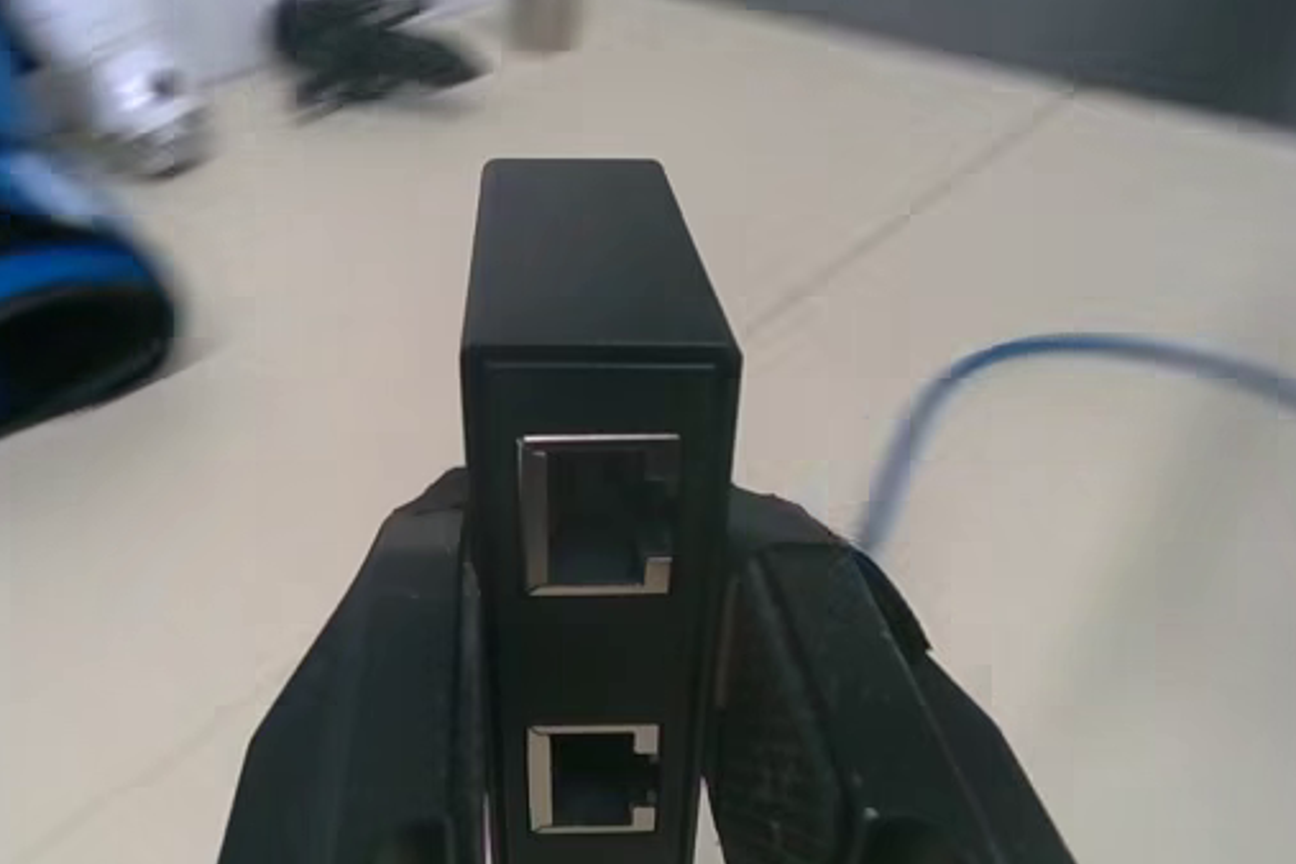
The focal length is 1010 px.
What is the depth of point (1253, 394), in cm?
35.3
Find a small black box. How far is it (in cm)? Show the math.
Position in the image: (599, 354)
Edges: (469, 521), (724, 521)
Size in the image = 724 - 469 = 255 px
True size ≈ 1.9 cm
Distance from the camera = focal length · true size / size in the image = 1010 · 1.9 / 255 = 7.5 cm
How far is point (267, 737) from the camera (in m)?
0.064
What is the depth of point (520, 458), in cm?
7.3
